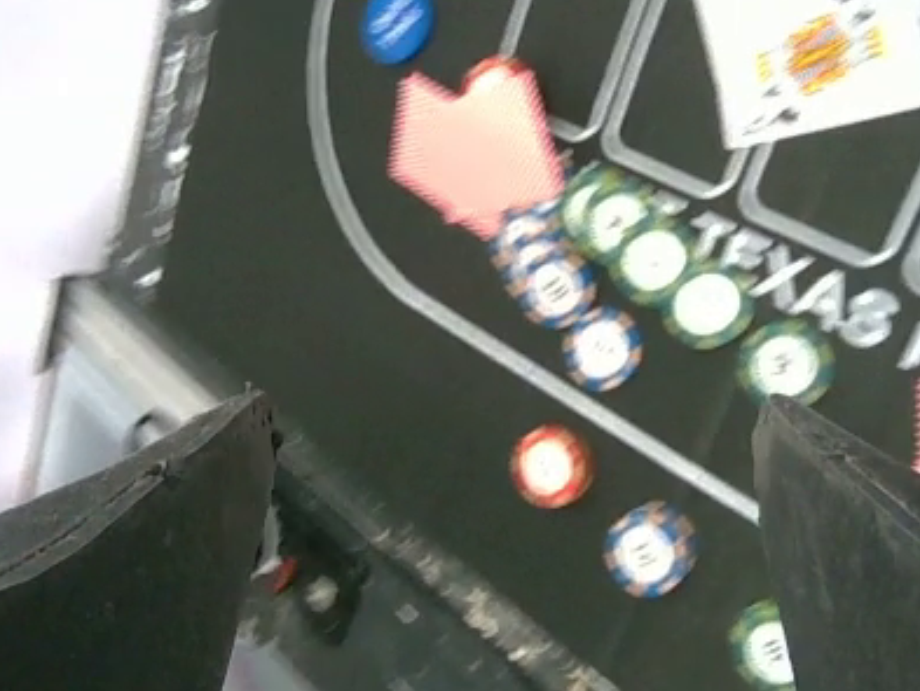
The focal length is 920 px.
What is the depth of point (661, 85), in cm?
44.4
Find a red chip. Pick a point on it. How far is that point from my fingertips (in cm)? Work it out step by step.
Where the fingertips would meet: at (509, 415), depth ≈ 14.9 cm
Red chip: at (551, 460), depth ≈ 47.8 cm
Forward = object depth - fingertip depth = 47.8 - 14.9 = 32.9 cm
Right of the fingertips ≈ 1.9 cm
Down from the fingertips ≈ 6.7 cm
Straight-line distance = √(forward² + right² + down²) = √(32.9² + 1.9² + 6.7²) = 33.6 cm
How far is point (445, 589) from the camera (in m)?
0.548
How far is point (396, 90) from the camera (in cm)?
54.8
